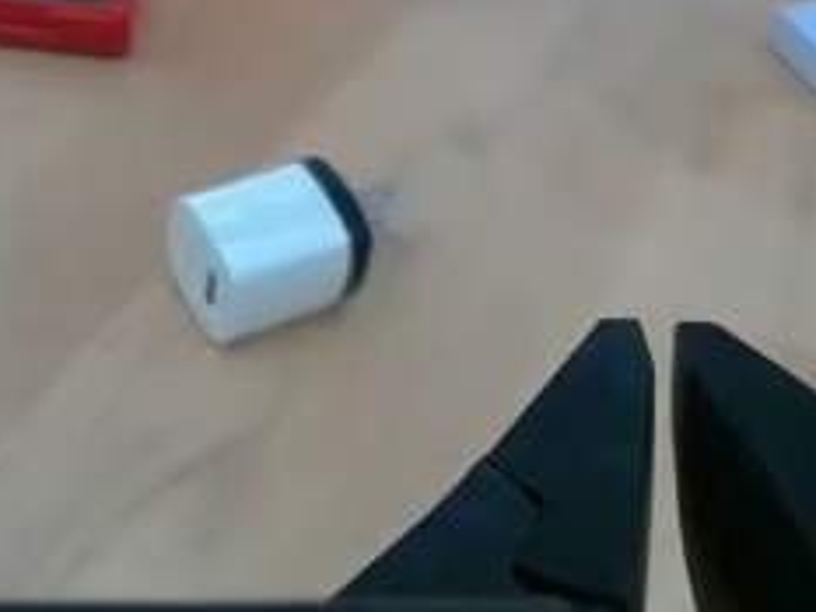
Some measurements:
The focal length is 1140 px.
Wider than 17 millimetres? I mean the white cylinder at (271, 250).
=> yes
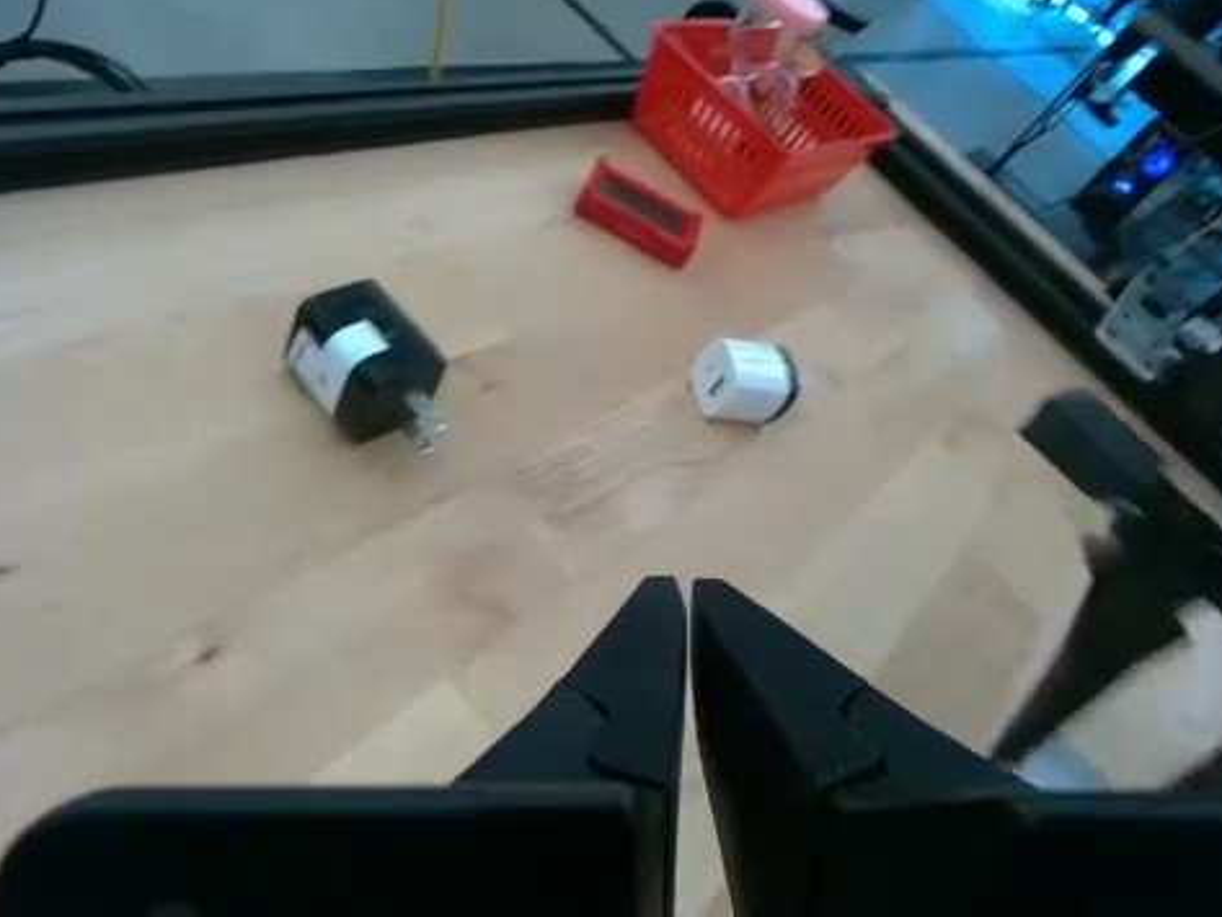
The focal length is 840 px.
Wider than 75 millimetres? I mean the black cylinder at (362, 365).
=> no
